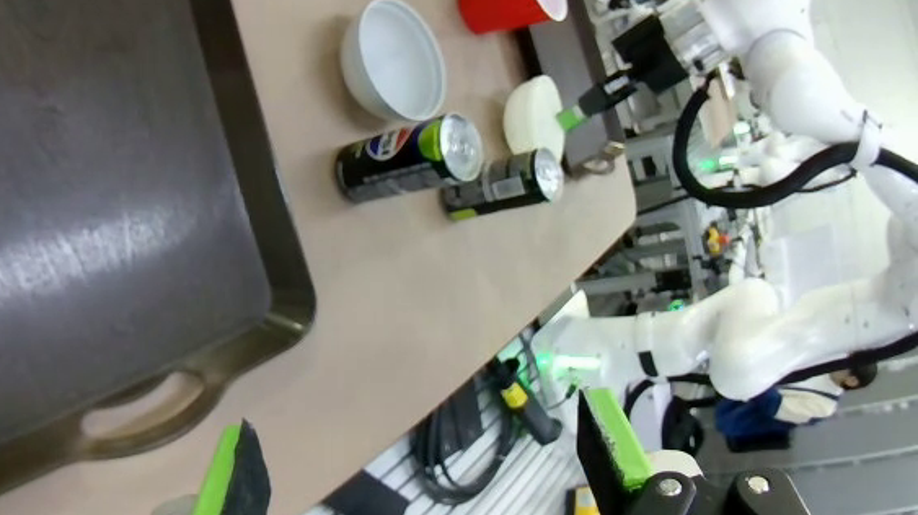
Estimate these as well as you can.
For my lab report, what is the width of the dark can at (437, 152), in millimetres?
50 mm
Now find how far the white bowl at (393, 74) is from the dark can at (437, 152). Answer in millimetres.
160 mm
In terms of depth, which comes first from the camera: the white bowl at (393, 74) or the dark can at (437, 152)?
the dark can
